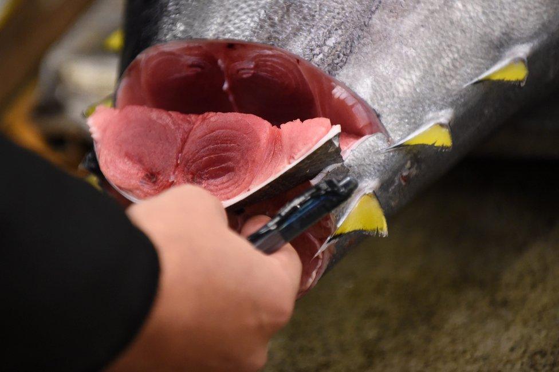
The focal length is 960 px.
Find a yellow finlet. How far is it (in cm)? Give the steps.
Pixel: (508, 67)
Opposite edges: (464, 86), (532, 46)
Size in pixels = sqrt((532 - 464)^2 + (86 - 46)^2) = 79 px
True size: about 6.8 cm
Distance = focal length * true size / size in pixels = 960 * 6.8 / 79 = 82.6 cm
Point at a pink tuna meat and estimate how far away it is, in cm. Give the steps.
Pixel: (196, 148)
Opposite edges: (97, 150), (327, 133)
Size in pixels = sqrt((327 - 97)^2 + (150 - 133)^2) = 231 px
True size: about 18.1 cm
Distance = focal length * true size / size in pixels = 960 * 18.1 / 231 = 75.2 cm
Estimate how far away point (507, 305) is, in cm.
92.2
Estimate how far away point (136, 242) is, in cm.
58.2
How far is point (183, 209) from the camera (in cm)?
62.6
